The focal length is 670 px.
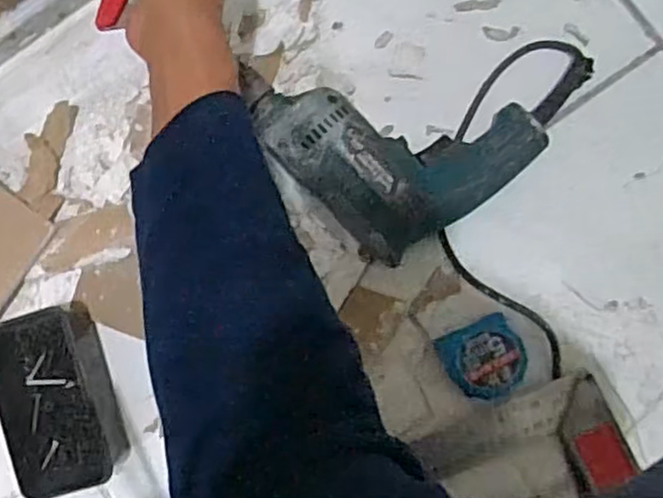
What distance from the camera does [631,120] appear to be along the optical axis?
583 mm

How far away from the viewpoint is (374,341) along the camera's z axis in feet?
1.843

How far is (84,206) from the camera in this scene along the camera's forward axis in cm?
57.8

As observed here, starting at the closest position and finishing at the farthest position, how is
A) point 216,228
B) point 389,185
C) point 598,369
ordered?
point 216,228 → point 389,185 → point 598,369

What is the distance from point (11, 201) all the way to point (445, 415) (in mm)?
406

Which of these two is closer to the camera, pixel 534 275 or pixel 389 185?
pixel 389 185

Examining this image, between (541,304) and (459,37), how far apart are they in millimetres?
237

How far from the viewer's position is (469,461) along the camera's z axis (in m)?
0.563

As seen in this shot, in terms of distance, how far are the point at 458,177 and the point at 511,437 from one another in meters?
0.214

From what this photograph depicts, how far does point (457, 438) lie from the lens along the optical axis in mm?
562

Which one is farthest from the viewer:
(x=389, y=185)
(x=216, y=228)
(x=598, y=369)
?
(x=598, y=369)

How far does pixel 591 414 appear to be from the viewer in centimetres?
54.9

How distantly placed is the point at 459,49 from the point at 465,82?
2.9 centimetres

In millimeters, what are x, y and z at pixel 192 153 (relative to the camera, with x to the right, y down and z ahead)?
(-73, -49, 342)

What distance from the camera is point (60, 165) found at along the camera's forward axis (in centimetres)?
58.0

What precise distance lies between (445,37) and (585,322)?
10.50 inches

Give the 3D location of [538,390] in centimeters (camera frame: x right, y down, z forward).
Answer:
(16.3, 11.3, 56.2)

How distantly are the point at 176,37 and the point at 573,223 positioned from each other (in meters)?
0.370

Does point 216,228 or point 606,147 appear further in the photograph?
point 606,147

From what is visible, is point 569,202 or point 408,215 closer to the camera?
point 408,215

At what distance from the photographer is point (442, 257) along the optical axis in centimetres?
56.9

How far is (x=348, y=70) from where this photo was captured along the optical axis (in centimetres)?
59.2

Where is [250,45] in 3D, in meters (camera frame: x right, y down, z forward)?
(-0.073, -0.179, 0.591)
